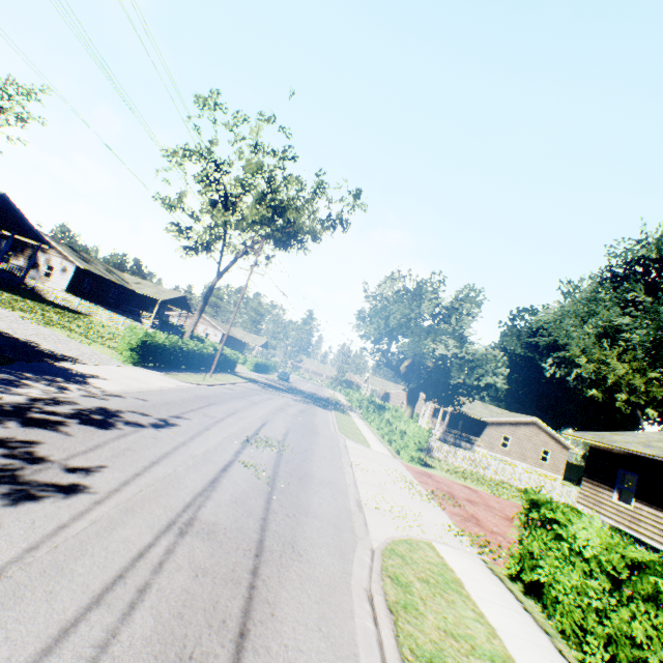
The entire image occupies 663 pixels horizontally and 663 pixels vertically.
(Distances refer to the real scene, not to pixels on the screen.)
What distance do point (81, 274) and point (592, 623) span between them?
1908 inches

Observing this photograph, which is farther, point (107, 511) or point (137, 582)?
point (107, 511)

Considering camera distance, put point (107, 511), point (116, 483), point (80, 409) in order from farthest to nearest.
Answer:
point (80, 409) > point (116, 483) > point (107, 511)

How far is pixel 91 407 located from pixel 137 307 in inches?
1876

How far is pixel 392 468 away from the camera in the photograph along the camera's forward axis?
51.0 feet

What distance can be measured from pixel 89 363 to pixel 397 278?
21.0 metres

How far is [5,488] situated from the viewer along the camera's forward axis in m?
4.88

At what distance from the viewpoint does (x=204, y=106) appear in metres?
26.8

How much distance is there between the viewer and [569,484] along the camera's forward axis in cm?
4738

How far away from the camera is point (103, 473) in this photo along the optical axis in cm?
622

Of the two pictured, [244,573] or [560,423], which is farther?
[560,423]

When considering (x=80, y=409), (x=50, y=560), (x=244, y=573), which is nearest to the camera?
(x=50, y=560)

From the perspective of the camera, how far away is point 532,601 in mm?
7168

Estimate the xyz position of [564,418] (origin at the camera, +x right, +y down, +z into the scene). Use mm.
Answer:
(43541, 16194, 62062)

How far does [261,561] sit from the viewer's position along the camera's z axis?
5.27 metres

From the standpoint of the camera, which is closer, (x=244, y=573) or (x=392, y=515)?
(x=244, y=573)

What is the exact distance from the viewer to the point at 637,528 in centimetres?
1466

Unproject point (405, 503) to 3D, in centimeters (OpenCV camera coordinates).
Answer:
(239, 557, 1071)

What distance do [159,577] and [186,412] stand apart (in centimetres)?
923

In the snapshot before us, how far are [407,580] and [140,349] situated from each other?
18500 millimetres

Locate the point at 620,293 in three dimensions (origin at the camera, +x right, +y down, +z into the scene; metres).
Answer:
(41.67, -5.46, 47.88)

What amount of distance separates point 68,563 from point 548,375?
55.4 m

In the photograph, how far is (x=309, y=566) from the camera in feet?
18.4
